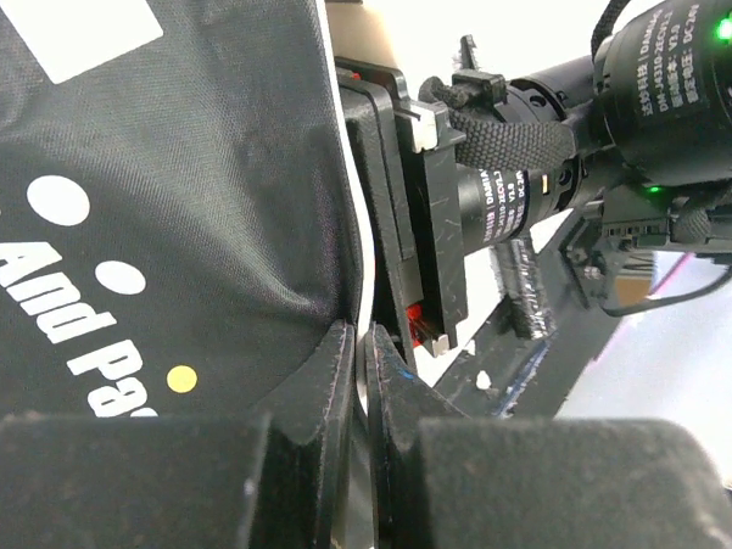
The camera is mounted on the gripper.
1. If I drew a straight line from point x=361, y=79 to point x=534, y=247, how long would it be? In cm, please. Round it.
25
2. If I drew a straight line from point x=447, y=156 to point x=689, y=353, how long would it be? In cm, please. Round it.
57
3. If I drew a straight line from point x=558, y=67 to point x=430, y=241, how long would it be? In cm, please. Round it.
10
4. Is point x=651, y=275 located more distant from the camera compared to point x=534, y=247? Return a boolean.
True
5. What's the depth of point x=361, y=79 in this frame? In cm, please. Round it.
13
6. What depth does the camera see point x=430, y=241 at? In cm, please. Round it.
14
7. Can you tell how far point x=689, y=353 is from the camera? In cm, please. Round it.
56
